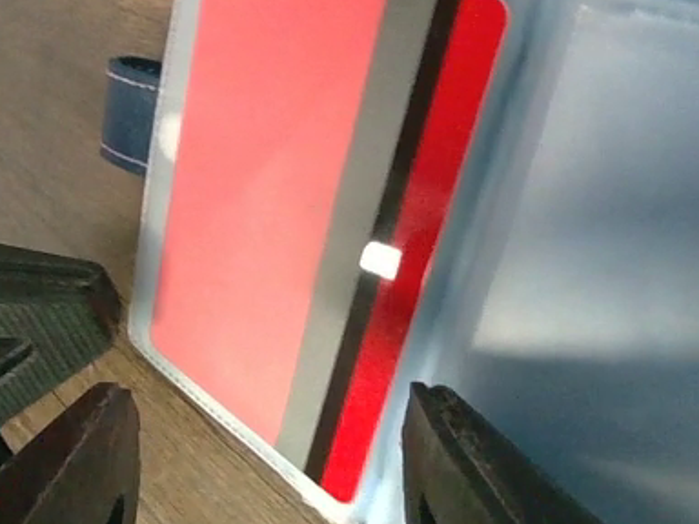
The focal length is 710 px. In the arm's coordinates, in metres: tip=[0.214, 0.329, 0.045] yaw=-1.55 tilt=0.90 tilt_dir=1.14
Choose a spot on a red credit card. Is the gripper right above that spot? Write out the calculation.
Red credit card: pixel (343, 68)
Spot straight below the gripper: (373, 389)
Error right in the image ≈ -0.003 m
Error up in the image ≈ 0.048 m
Image right, in the arm's axes = (cos(yaw), sin(yaw)) = (cos(-1.55), sin(-1.55)) = (0.021, -1.000)
Image up, in the arm's axes = (-sin(yaw), cos(yaw)) = (1.000, 0.021)
Move = error right × image right + error up × image up = -0.003 × (0.021, -1.000) + 0.048 × (1.000, 0.021) = (0.048, 0.004) m
Goal = tip + move = (0.214, 0.329) + (0.048, 0.004) = (0.262, 0.333) m
Length of the move = √(0.048² + 0.004²) = 0.048 m
Lined up (within 0.02 m)? 0.048 ≥ 0.02, so no
